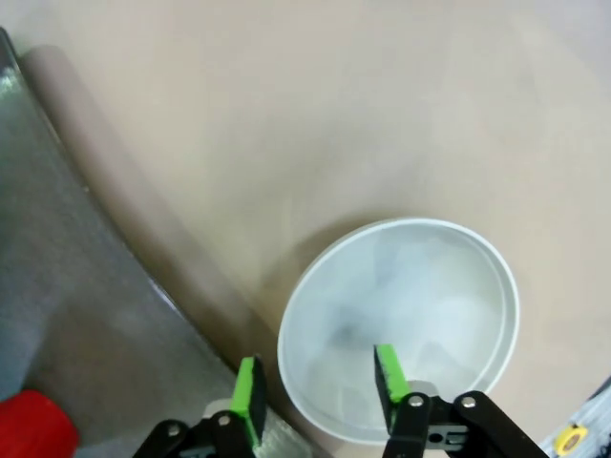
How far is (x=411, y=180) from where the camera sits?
7.13 inches

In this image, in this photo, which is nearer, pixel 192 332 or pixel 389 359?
pixel 389 359

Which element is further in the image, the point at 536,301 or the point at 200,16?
the point at 536,301

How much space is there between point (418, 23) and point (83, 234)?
0.704 ft

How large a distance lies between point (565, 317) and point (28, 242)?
375mm

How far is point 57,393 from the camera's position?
0.171m

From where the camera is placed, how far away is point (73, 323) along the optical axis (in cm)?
15.9

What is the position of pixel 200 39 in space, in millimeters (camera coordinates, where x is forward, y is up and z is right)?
(153, 101, -50)

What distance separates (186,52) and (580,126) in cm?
27.6

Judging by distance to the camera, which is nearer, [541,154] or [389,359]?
[389,359]

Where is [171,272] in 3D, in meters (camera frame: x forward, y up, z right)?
(0.170, -0.019, -0.065)

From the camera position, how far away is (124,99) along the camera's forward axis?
0.502 feet

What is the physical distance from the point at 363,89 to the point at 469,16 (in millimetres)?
95

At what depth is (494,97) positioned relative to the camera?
0.179m

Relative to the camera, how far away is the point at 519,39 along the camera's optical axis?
174mm

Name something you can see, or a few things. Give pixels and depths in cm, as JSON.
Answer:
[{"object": "bowl", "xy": [420, 295], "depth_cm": 16.9}]

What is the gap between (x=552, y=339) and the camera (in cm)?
21.8

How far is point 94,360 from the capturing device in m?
0.165
